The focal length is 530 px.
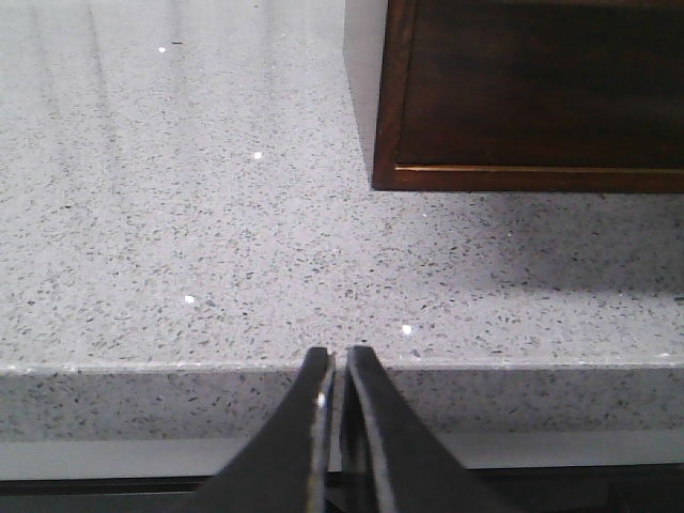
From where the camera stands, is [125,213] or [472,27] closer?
[472,27]

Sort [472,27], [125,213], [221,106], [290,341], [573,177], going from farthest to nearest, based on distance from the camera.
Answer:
1. [221,106]
2. [573,177]
3. [125,213]
4. [472,27]
5. [290,341]

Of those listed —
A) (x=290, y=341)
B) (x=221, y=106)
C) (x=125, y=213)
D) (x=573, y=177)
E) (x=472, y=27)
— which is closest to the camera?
(x=290, y=341)

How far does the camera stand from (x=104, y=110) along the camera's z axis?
14.38 inches

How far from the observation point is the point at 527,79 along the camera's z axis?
253 mm

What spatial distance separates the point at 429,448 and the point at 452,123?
0.213m

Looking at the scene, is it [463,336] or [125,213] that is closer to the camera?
[463,336]

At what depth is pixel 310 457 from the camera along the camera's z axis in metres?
0.072

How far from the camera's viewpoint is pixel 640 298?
0.220 m

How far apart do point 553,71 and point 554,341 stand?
0.130 m

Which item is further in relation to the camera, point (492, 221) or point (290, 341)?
point (492, 221)

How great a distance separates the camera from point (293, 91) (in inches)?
16.22

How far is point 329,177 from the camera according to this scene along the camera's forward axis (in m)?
0.298

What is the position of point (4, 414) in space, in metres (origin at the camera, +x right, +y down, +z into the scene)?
(-0.121, 0.064, 0.190)

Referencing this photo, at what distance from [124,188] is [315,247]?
114mm

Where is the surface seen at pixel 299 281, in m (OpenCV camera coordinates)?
(-0.018, 0.020, 0.223)

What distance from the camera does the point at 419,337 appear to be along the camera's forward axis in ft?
0.651

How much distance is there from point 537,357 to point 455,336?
2.9cm

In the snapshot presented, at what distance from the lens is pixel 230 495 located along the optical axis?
6.3 cm

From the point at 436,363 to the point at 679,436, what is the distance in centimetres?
10.7

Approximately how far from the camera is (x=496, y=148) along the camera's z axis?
27.5 cm

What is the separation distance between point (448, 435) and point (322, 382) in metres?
0.129

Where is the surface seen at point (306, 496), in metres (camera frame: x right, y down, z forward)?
(-0.004, 0.031, 0.063)
